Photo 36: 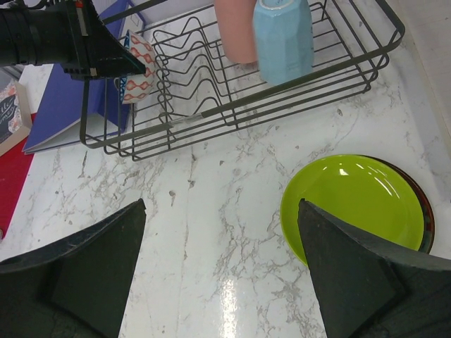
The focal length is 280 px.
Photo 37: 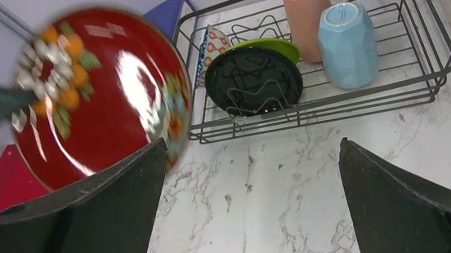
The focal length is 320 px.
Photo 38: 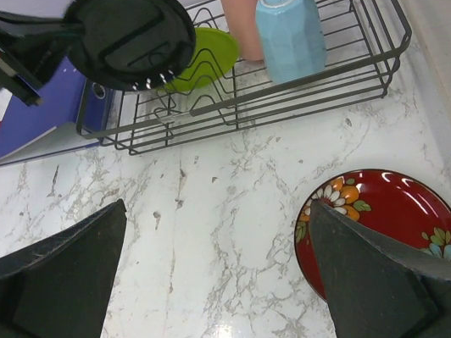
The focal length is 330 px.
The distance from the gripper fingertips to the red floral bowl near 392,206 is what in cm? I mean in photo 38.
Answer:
Distance from the fingertips to the red floral bowl near 392,206: 27 cm.
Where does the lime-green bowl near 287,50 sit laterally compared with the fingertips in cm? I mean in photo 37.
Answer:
Compared with the fingertips, the lime-green bowl near 287,50 sits off to the side by 5 cm right.
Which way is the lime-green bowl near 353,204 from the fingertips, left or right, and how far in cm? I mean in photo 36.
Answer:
In the left-right direction, the lime-green bowl near 353,204 is displaced from the claw by 16 cm right.
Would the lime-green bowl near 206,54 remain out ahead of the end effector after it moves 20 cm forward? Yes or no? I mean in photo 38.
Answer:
yes
